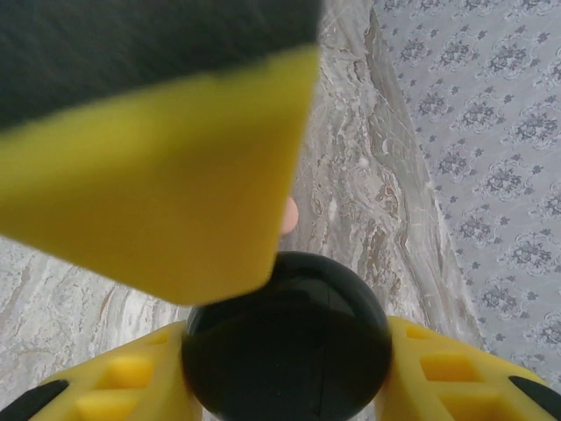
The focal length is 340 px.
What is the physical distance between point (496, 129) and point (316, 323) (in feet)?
1.931

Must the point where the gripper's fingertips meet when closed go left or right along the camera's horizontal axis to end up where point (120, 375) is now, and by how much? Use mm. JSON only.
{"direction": "left", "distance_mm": 34}

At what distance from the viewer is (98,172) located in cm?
4.8

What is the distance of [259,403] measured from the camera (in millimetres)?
71

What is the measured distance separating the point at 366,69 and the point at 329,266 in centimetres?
59.5

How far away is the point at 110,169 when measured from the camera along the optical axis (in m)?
0.049

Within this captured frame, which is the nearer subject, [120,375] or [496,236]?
[120,375]

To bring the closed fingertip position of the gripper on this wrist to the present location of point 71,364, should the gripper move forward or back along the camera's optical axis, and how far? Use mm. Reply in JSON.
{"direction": "forward", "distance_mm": 147}

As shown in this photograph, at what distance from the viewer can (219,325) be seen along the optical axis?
68 mm

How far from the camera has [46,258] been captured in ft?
0.826

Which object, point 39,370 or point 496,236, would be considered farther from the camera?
point 496,236

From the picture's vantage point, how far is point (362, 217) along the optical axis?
0.465m

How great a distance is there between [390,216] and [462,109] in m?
0.241

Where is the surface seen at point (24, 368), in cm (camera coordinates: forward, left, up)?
(22.6, 17.2, -10.5)

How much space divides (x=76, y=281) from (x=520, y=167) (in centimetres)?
58.3

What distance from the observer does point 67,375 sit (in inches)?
2.59

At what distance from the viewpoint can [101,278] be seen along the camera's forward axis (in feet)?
0.879

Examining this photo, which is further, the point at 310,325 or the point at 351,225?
the point at 351,225

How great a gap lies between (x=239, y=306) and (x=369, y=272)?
1.295 ft

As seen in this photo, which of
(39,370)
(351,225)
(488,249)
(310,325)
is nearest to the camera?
(310,325)

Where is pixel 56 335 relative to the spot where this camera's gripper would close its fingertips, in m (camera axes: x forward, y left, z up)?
(0.148, 0.161, -0.053)

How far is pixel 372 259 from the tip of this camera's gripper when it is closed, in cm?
37.7

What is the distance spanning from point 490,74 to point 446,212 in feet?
0.755

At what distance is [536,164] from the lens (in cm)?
49.1

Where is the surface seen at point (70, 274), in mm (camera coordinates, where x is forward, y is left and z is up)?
(257, 160, -48)

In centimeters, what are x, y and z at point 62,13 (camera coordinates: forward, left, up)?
(4.0, 2.6, 2.3)

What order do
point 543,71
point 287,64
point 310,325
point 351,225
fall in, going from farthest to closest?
point 543,71
point 351,225
point 310,325
point 287,64
